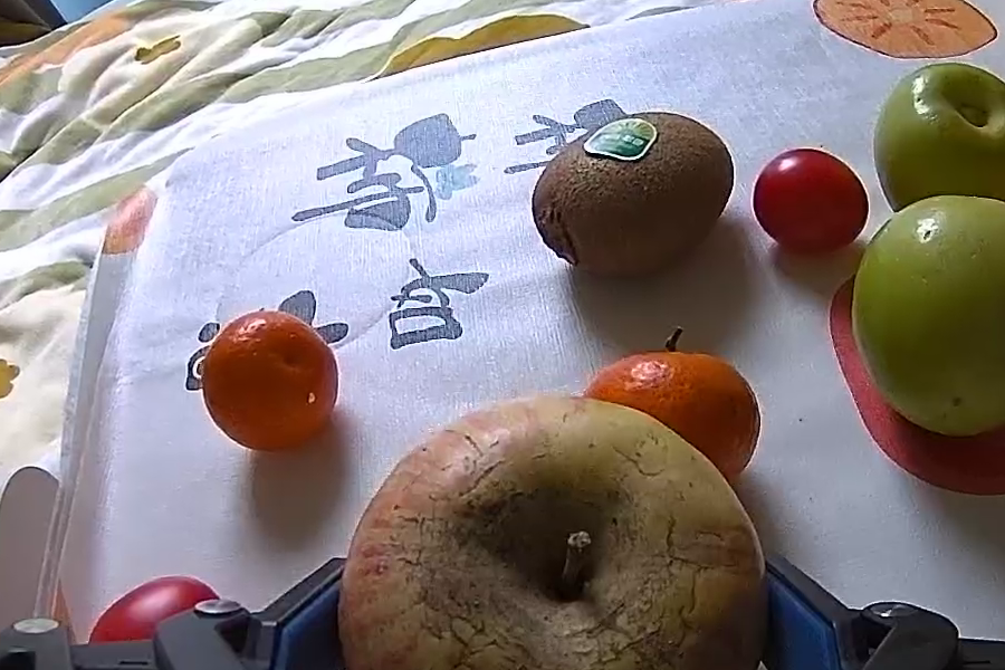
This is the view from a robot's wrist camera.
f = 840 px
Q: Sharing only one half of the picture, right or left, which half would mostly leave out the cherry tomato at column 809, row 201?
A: left
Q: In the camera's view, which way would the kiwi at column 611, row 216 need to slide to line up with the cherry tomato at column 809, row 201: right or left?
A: right
